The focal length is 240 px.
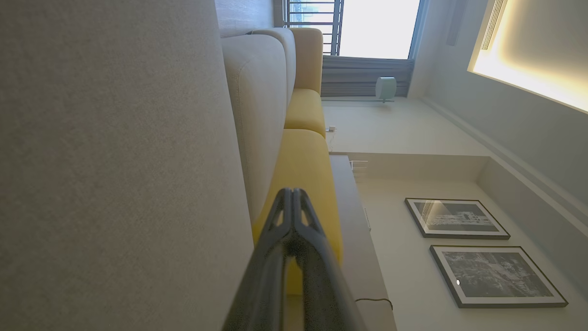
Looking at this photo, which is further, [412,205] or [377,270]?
[412,205]

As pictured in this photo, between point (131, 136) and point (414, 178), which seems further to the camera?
point (414, 178)

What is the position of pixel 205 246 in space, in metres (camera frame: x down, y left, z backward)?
(0.101, 0.111, -0.290)

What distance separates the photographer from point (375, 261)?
114.6 cm

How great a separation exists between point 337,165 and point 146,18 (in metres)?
1.897

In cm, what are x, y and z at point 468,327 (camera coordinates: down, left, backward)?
(80.4, -86.6, -110.5)

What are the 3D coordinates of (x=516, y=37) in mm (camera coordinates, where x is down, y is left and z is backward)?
(-1252, -2164, -2247)

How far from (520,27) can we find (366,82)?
75.73 inches

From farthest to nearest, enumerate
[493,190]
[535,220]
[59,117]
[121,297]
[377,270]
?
[493,190], [535,220], [377,270], [121,297], [59,117]

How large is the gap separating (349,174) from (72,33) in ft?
6.084

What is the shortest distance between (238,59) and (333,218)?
721mm

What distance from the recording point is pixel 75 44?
0.129 meters

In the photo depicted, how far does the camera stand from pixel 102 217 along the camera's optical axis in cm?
14.7

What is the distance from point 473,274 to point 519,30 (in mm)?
2410

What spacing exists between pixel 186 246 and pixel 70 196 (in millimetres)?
138

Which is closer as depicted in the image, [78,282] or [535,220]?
[78,282]

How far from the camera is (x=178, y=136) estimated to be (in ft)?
0.761

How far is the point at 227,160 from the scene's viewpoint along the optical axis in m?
0.378

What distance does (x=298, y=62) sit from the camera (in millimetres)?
2853

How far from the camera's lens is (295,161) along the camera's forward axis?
1.377 meters

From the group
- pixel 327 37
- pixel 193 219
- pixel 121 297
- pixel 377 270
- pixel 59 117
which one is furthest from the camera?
pixel 327 37

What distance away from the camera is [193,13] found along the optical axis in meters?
0.274

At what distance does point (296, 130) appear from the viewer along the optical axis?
1793mm
